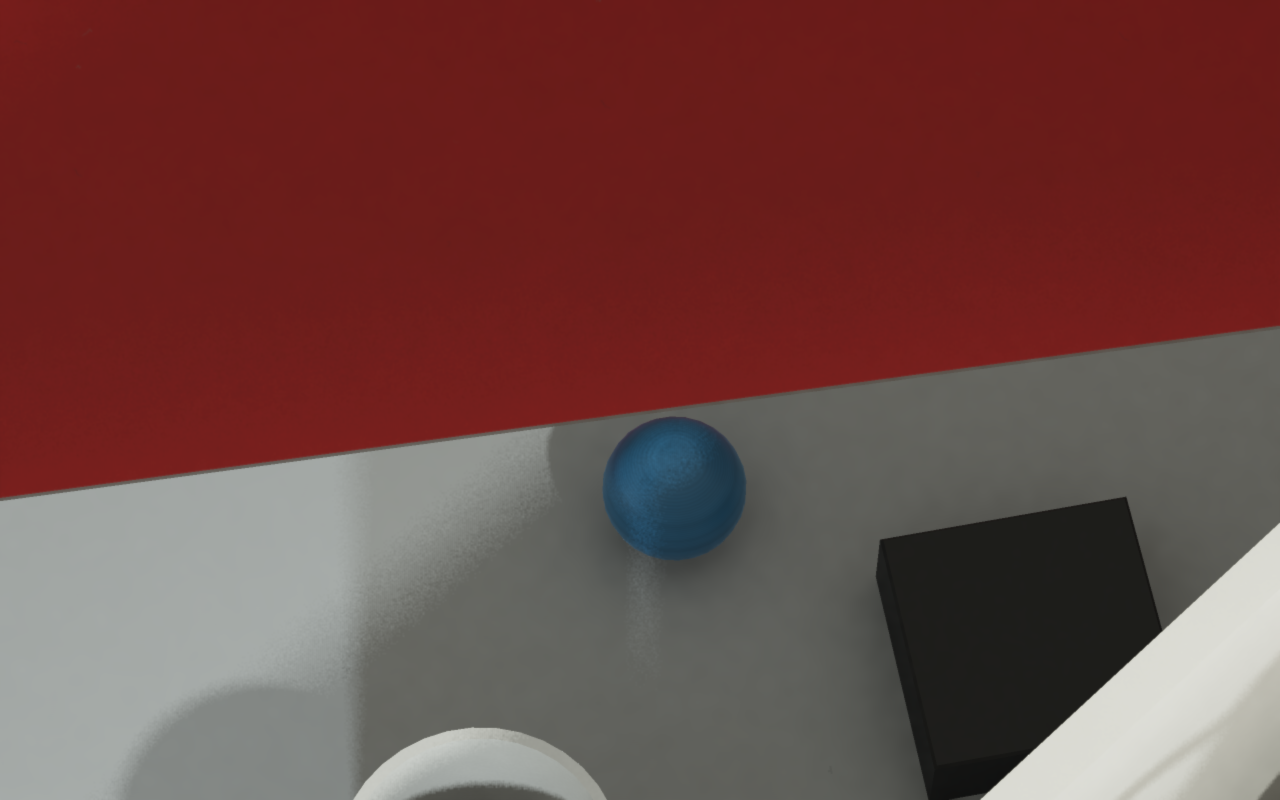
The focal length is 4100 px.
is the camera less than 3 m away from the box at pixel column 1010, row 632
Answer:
Yes
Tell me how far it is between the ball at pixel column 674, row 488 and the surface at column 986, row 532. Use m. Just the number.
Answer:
0.086
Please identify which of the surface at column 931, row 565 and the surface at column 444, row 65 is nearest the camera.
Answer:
surface at column 931, row 565
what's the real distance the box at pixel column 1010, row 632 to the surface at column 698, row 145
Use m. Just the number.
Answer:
0.838
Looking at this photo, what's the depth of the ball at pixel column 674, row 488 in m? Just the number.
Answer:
1.114
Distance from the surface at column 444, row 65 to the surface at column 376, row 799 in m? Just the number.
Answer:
0.945
